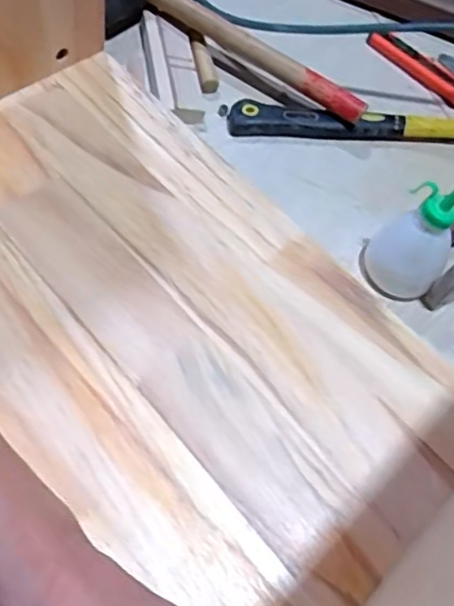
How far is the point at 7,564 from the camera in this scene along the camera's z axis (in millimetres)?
259

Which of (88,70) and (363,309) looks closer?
(363,309)

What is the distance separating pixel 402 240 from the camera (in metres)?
0.519

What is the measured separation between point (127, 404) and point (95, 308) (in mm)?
73

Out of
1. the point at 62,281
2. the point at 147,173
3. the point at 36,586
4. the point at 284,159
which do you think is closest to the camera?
the point at 36,586

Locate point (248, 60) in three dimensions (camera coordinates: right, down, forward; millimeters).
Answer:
(23, -260, 641)

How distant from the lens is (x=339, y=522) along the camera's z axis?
41.4 cm

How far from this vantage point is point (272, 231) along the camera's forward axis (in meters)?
0.503

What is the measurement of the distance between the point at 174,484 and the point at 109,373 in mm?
82

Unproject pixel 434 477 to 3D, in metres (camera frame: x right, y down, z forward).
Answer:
(0.132, 0.108, 0.435)

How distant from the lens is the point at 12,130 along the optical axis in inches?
19.85

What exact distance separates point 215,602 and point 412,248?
0.294 meters

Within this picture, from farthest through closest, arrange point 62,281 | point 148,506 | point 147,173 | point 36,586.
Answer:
1. point 147,173
2. point 62,281
3. point 148,506
4. point 36,586

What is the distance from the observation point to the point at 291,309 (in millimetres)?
474

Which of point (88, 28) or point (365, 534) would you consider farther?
point (88, 28)

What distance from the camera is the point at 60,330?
1.434 feet

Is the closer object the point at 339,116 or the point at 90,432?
the point at 90,432

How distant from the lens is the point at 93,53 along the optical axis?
0.560 metres

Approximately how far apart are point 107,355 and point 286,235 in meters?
0.172

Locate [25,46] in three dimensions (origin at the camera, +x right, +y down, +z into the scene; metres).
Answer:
(-0.171, -0.216, 0.492)

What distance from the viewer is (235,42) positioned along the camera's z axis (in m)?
0.618

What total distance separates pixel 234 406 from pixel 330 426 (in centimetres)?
6.4

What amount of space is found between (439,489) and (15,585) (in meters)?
0.276
